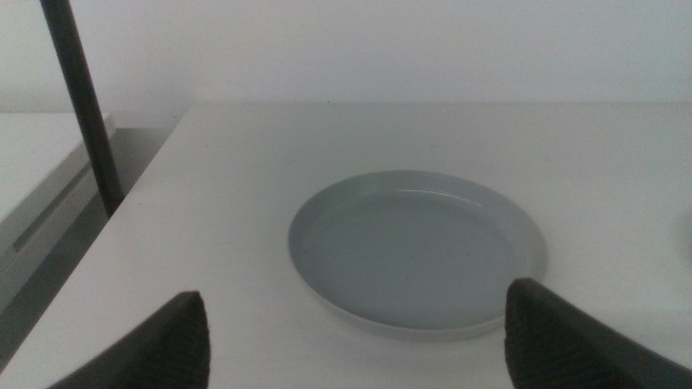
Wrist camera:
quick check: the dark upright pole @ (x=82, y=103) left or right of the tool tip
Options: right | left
left
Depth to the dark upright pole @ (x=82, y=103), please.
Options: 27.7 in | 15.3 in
15.3 in
